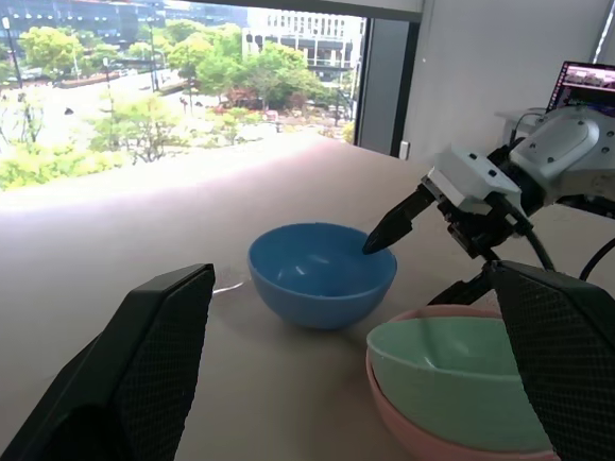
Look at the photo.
I need the actual distance from the spot at pixel [518, 156] to the spot at pixel [382, 168], not the on-screen one.
A. 81.1 centimeters
B. 44.3 centimeters
C. 148.6 centimeters
D. 24.2 centimeters
B

I need the actual distance from the spot at pixel [218, 191] to the spot at pixel [583, 157], not the on-screen one.
A. 25.8 centimeters
B. 44.2 centimeters
B

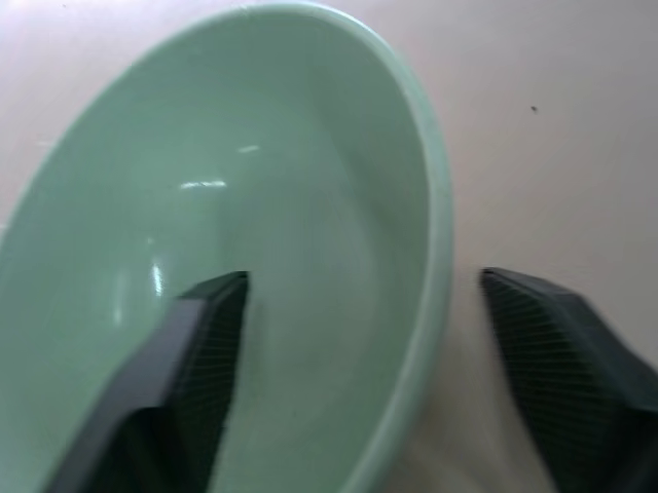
I need the actual distance from the spot at pixel [535, 235] to the spot at pixel [3, 430], not the on-screen one.
A. 14.9 centimeters
B. 8.4 centimeters
C. 26.6 centimeters
D. 47.2 centimeters
A

I need the actual distance from the spot at pixel [406, 405] to the spot at pixel [192, 186], not the on-screen one.
A. 20.3 centimeters
B. 11.2 centimeters
B

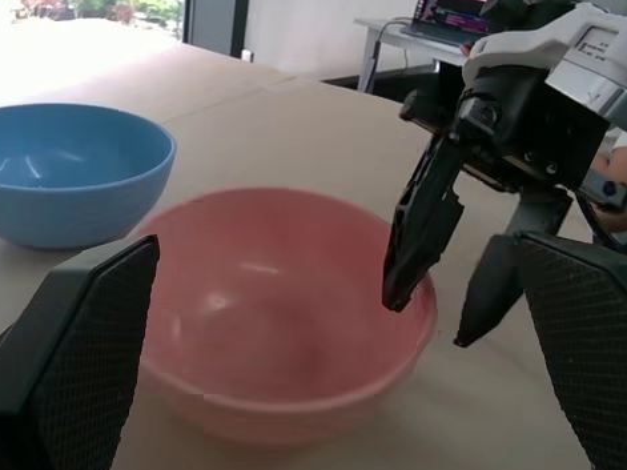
I need the actual distance from the spot at pixel [183, 236] to the spot at pixel [245, 215], not the on-screen one.
A. 3.6 centimeters
B. 2.2 centimeters
A

I need the actual distance from the spot at pixel [296, 100] to the spot at pixel [39, 328], not the on-screen one.
A. 119.8 centimeters
B. 58.7 centimeters
B

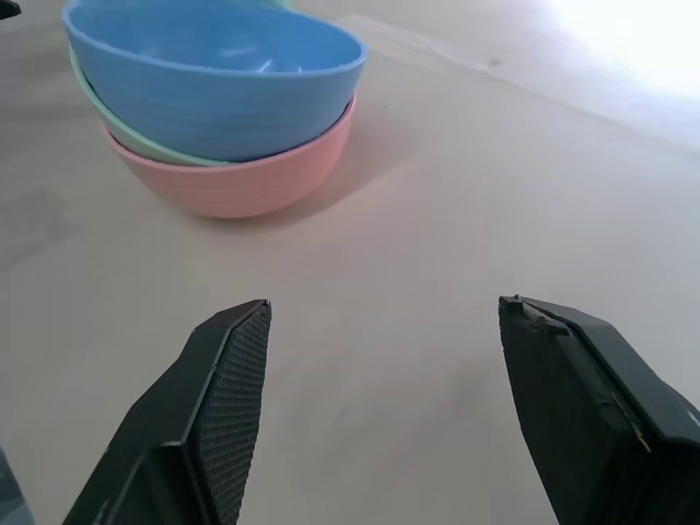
I need the actual distance from the spot at pixel [365, 432] to the spot at pixel [283, 273], not the on-screen one.
A. 15.3 centimeters
B. 8.9 centimeters
B

I need the actual distance from the spot at pixel [30, 213] to the spot at pixel [317, 228], not the on-screen one.
A. 48.3 centimeters
B. 82.1 centimeters
C. 16.7 centimeters
D. 28.4 centimeters
C

